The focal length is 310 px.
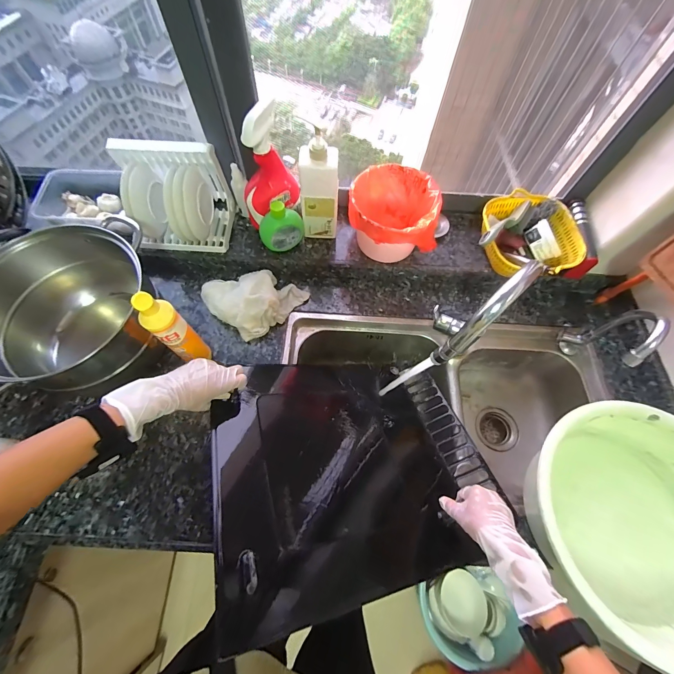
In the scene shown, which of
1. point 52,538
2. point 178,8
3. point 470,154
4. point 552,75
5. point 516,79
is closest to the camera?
point 178,8

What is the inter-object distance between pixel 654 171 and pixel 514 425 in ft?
1.908

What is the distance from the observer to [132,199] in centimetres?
61.6

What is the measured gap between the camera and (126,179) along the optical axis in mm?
601

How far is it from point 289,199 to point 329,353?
14.68 inches

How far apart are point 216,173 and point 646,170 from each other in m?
0.840

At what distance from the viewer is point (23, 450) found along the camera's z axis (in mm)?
316

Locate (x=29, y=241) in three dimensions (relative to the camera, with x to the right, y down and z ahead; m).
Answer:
(-0.564, -0.175, 0.571)

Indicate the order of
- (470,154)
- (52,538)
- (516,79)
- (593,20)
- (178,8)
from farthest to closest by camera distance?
1. (470,154)
2. (516,79)
3. (593,20)
4. (52,538)
5. (178,8)

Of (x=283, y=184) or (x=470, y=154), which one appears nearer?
(x=283, y=184)

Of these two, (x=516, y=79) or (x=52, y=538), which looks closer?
(x=52, y=538)

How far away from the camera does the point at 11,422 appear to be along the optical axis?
0.613 meters

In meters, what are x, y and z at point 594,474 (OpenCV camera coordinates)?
(0.481, 0.257, 0.582)

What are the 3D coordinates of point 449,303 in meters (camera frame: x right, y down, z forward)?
(0.268, -0.080, 0.740)

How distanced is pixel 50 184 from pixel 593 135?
4.149 feet

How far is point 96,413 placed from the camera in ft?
1.238

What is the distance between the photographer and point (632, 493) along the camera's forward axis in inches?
21.88

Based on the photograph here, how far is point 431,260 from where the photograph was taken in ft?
2.403

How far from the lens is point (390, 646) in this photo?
1051 millimetres

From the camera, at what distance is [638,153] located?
0.605 meters

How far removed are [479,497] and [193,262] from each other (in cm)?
75.0

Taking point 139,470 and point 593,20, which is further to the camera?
point 593,20

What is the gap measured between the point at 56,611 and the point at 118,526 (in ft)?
0.898
